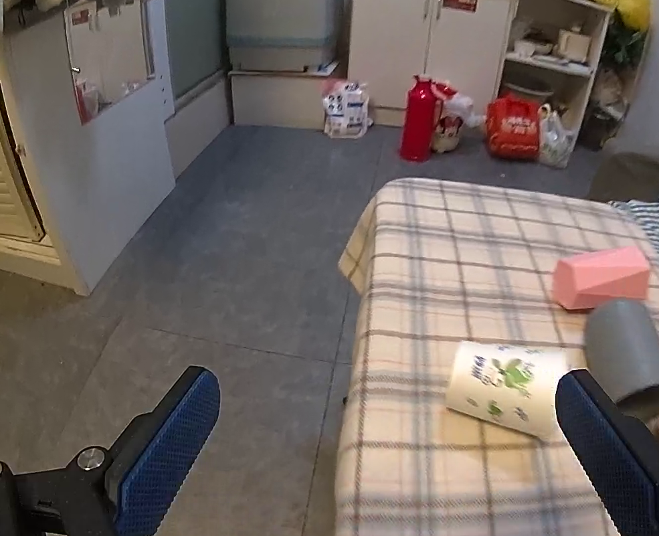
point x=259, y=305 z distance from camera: 1.07 meters
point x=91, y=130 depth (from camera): 0.99 meters
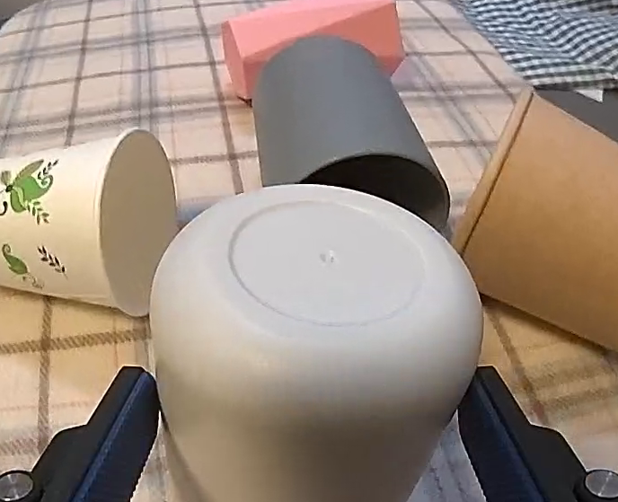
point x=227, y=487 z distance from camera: 0.10 meters
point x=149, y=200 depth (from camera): 0.21 meters
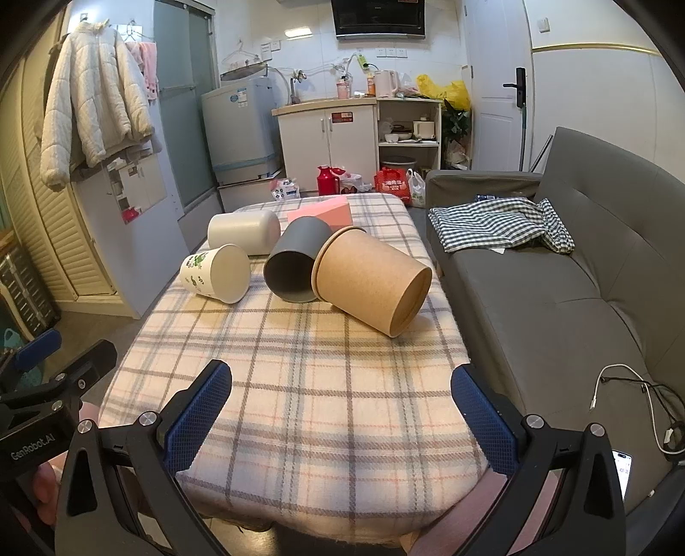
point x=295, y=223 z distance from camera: 0.33 meters
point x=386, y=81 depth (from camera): 1.50 meters
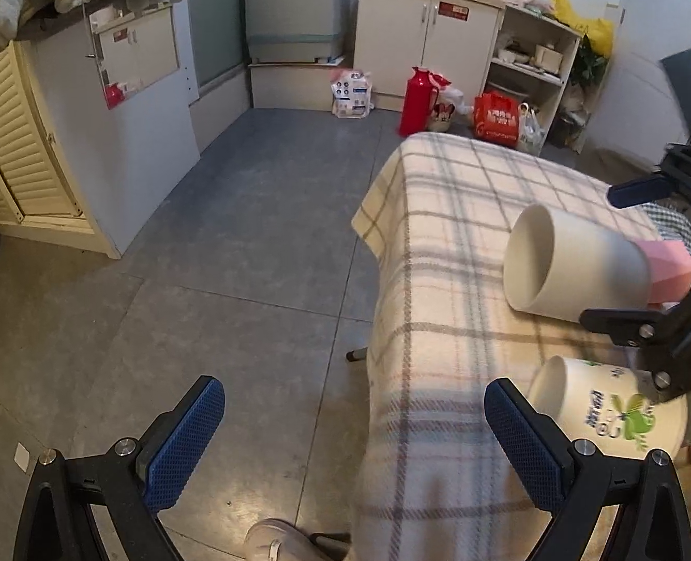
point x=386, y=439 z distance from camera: 0.15 meters
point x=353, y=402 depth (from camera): 0.65 meters
